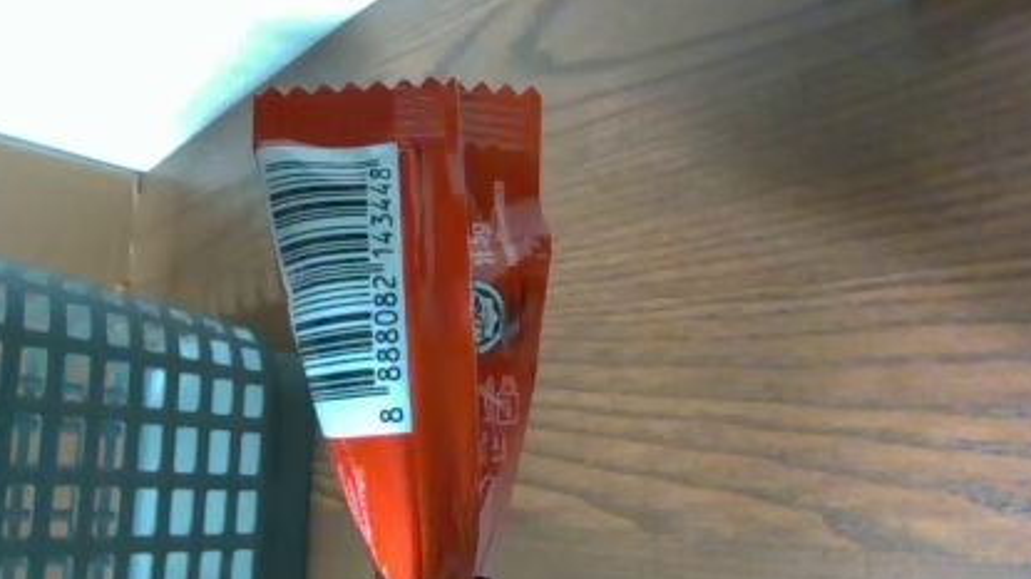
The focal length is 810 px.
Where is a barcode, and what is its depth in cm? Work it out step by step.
Pixel: (334, 197)
Endpoints: (326, 149), (351, 436)
Apparent size = √((351 − 326)² + (436 − 149)²) = 288 px
Real size ≈ 3.2 cm
Depth = focal length × real size ÷ apparent size = 810 × 3.2 ÷ 288 = 9.0 cm
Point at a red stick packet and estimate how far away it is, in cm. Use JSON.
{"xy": [401, 167], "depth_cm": 9.0}
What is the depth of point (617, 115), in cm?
37.7
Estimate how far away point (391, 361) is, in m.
0.09
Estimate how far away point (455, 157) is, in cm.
9.2
